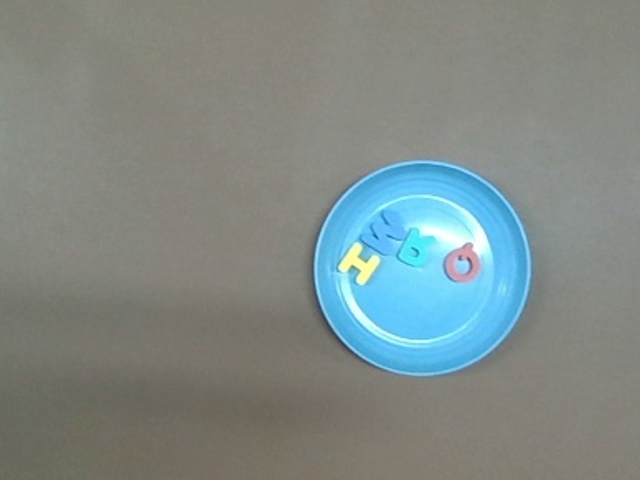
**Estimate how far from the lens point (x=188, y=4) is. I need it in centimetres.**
63 cm.

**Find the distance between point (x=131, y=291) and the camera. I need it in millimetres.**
630 mm.

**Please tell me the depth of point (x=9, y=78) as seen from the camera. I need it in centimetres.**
64 cm.

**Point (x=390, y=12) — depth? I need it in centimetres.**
61 cm.

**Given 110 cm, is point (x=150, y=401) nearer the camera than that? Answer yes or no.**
Yes.

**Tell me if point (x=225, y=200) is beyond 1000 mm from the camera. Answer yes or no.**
No.

